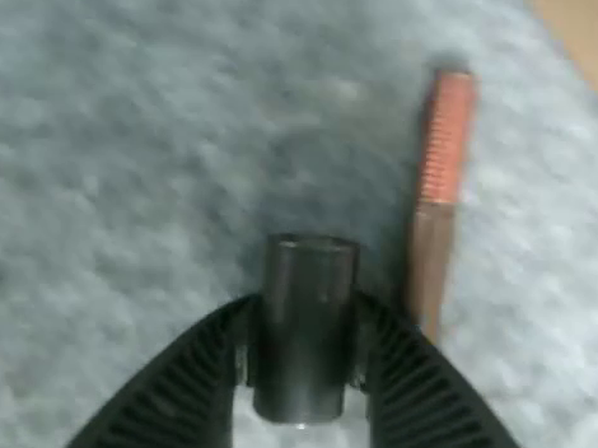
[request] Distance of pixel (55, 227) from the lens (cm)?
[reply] about 12.3 centimetres
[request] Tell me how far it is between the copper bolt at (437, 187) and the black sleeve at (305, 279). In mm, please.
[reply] about 34 millimetres
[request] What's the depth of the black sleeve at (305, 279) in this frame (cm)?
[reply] about 10.7 centimetres
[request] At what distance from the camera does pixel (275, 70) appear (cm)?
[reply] about 12.0 centimetres
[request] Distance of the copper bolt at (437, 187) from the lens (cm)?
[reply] about 11.6 centimetres
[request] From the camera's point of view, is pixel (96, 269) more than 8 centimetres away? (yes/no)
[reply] yes
